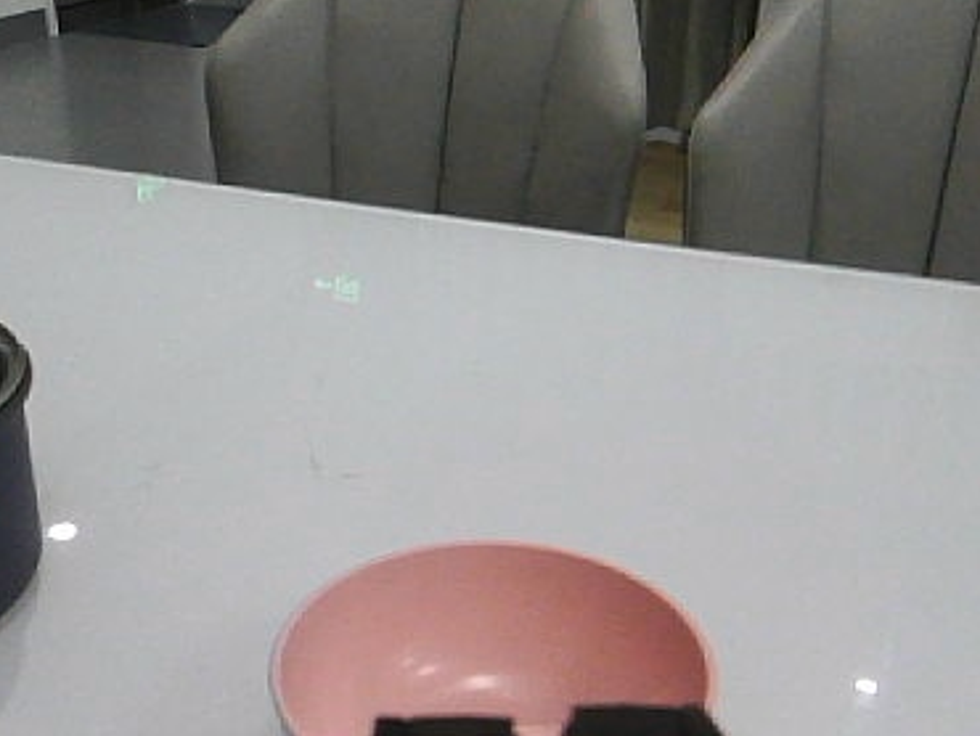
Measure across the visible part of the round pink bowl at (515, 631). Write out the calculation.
Real size ≈ 13.4 cm
Edge pixels: (271, 681), (710, 664)
Size in pixels = √((710 − 271)² + (681 − 664)²) = 439 px
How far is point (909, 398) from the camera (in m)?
0.708
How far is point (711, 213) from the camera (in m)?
1.185
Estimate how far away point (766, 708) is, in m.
0.469
